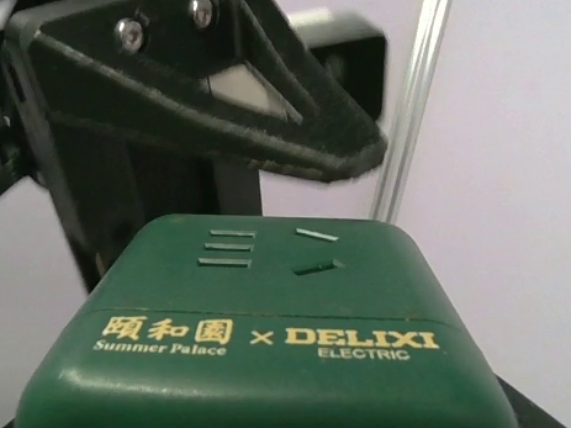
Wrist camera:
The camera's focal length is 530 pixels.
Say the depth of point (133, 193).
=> Approx. 0.16 meters
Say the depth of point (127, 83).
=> Approx. 0.11 meters
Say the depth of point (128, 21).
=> Approx. 0.12 meters
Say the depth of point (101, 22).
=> Approx. 0.12 meters
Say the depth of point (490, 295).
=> Approx. 0.66 meters
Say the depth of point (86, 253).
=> Approx. 0.16 meters
